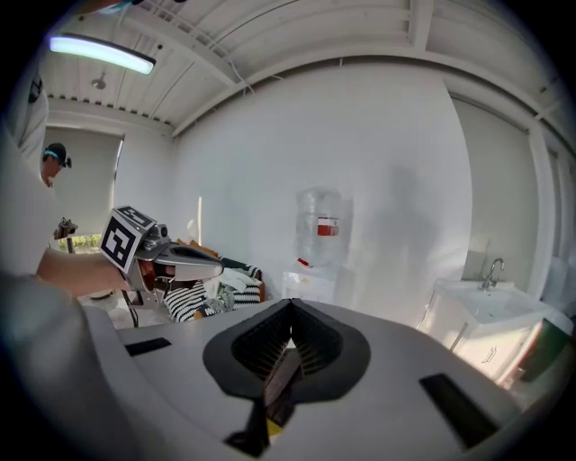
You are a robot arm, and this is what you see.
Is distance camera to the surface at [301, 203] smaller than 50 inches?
Yes.
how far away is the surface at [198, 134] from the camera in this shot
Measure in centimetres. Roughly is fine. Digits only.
168
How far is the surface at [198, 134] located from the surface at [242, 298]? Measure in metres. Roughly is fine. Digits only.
2.49
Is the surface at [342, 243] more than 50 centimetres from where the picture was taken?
Yes.
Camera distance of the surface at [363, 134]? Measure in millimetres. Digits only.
801
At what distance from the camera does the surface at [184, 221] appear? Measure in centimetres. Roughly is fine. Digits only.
186
